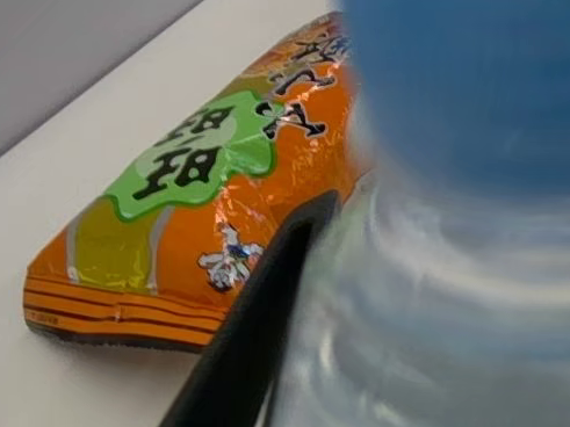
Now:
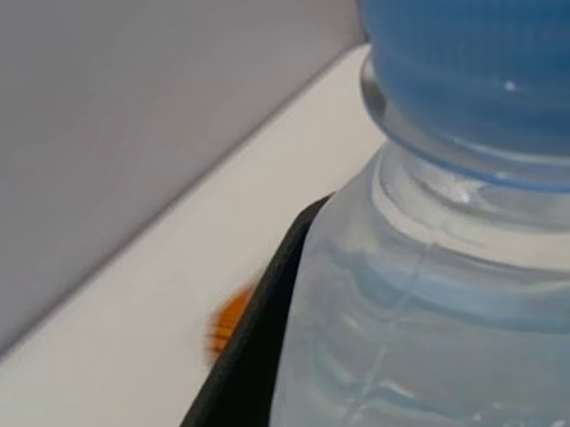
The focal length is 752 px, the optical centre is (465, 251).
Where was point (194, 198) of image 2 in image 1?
[36, 141]
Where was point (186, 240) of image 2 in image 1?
[21, 187]
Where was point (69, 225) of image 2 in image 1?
out of view
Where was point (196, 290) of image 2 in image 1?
[27, 243]
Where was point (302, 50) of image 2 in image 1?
out of view
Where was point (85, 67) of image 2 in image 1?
out of view
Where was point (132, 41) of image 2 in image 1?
out of view
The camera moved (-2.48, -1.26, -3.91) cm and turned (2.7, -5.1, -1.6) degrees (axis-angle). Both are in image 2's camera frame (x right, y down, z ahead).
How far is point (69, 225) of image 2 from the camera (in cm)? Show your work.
Match in image 1: out of view, so can't triangulate
Depth by eye ≈ 37.7 cm
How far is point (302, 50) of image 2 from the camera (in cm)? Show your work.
Match in image 1: out of view, so can't triangulate
Depth by eye ≈ 53.0 cm
